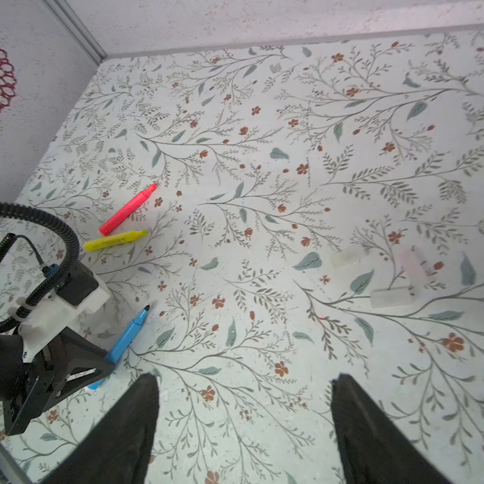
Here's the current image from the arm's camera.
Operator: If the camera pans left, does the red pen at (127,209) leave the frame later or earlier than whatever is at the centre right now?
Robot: Later
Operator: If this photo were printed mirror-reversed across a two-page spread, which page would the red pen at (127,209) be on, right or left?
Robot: Right
